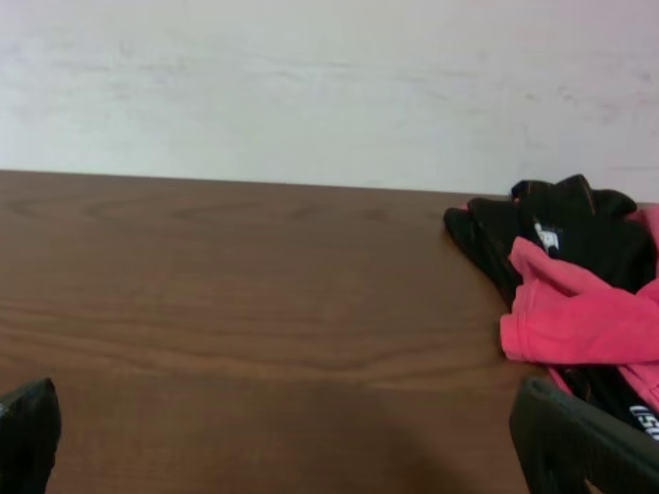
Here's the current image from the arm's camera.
Prompt: Is the surface at (x=481, y=55) less than 100 cm away from where the picture was taken?
A. Yes B. No
Response: A

Prompt: Pick the nearer of the surface at (x=359, y=115) and the surface at (x=564, y=418).
A. the surface at (x=564, y=418) B. the surface at (x=359, y=115)
Response: A

Prompt: How far is the surface at (x=564, y=418) from the surface at (x=564, y=312)?
A. 49.6 cm B. 83.8 cm C. 29.3 cm D. 17.4 cm
Response: C

